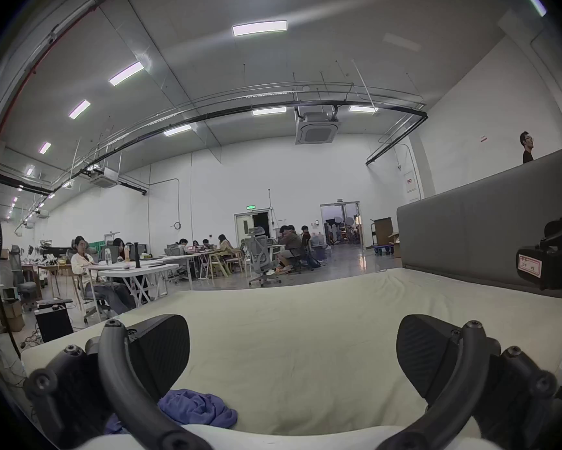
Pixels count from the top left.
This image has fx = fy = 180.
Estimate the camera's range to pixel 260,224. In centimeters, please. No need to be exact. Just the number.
720
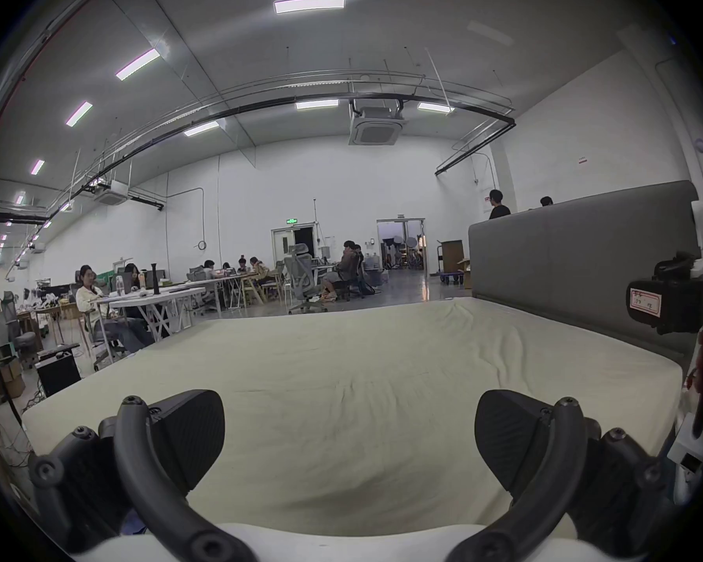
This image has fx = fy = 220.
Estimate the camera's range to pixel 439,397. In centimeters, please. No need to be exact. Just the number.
44
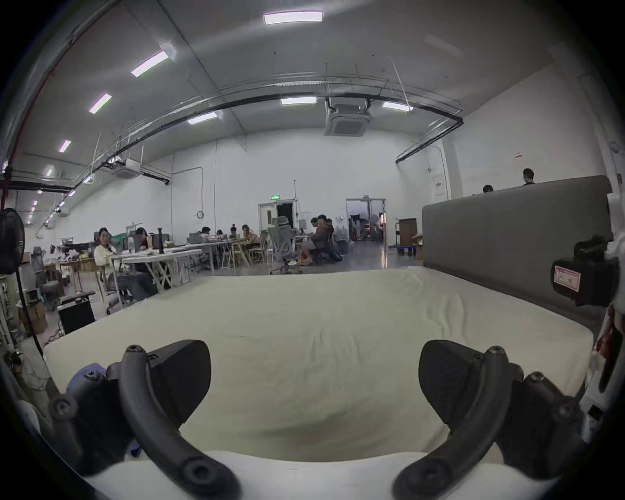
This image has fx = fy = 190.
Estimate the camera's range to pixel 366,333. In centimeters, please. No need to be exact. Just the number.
53
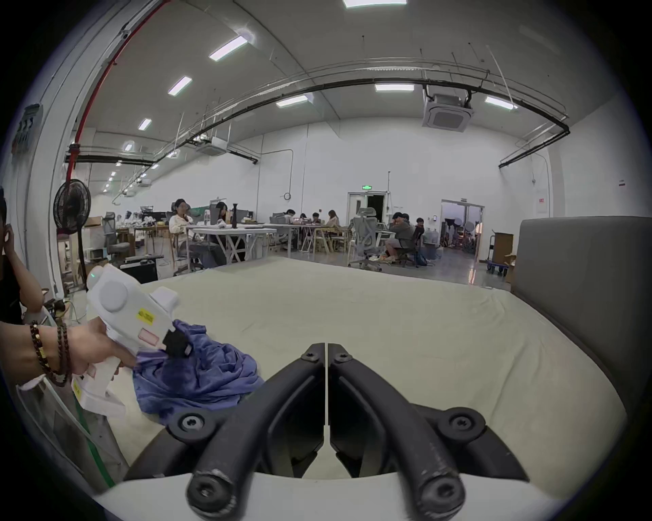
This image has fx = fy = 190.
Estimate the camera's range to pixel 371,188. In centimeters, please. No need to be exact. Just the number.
662
